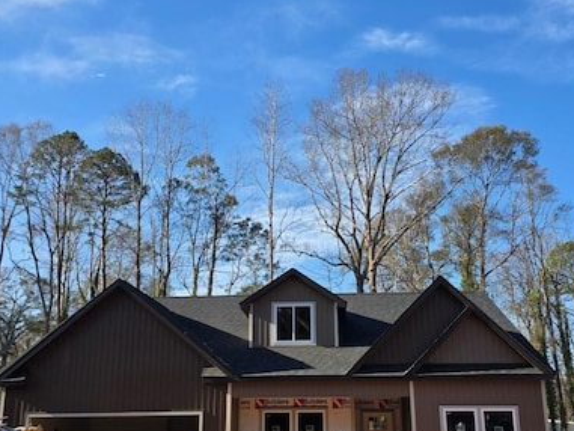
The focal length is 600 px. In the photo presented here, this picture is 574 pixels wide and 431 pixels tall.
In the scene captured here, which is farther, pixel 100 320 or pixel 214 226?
pixel 214 226

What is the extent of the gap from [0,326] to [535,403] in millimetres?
32944

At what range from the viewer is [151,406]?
15039mm

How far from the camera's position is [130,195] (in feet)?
104

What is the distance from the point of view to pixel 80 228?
31976 millimetres

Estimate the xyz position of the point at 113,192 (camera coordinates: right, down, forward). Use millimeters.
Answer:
(-9044, -1179, 31438)

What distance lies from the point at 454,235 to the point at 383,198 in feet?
17.0

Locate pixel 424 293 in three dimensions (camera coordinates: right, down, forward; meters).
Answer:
(3.78, 2.16, 16.52)

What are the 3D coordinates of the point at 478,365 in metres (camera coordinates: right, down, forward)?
(4.81, 3.78, 14.95)

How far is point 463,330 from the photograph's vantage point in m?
15.3

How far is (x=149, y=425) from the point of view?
61.6ft

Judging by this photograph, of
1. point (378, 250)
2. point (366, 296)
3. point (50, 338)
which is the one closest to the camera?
point (50, 338)

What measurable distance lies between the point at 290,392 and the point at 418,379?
3251 millimetres

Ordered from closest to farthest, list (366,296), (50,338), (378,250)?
(50,338), (366,296), (378,250)

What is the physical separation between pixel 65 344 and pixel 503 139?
24.2m

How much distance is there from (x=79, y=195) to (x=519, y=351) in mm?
23924

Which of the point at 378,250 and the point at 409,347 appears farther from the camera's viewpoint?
the point at 378,250

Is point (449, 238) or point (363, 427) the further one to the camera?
point (449, 238)

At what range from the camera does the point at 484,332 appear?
15266 mm

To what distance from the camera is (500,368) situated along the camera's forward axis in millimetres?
14737

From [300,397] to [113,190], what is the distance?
64.6ft

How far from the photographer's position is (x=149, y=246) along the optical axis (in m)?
33.0

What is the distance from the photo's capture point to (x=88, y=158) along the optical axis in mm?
31318
